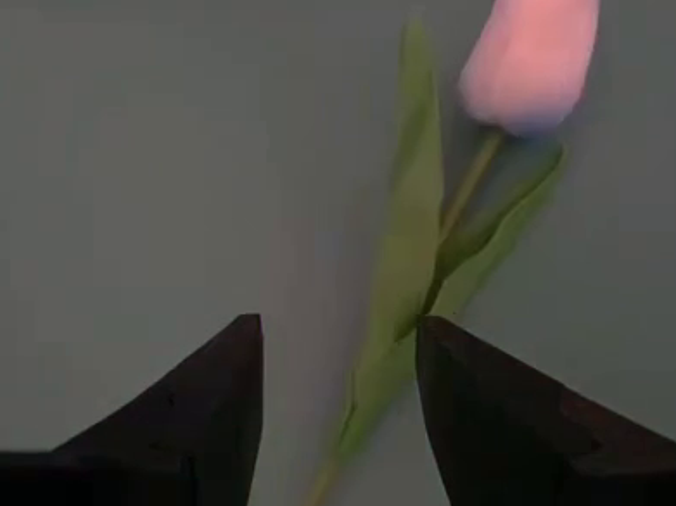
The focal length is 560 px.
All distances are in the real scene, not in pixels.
The segment joining the point at x=324, y=387 and the point at x=293, y=139 has a length of 83 millimeters.
The depth at the point at x=372, y=57 is 188 millimeters.
The camera's distance to the point at x=28, y=154 is greater than its distance to the point at x=324, y=387 by 46 millimeters.
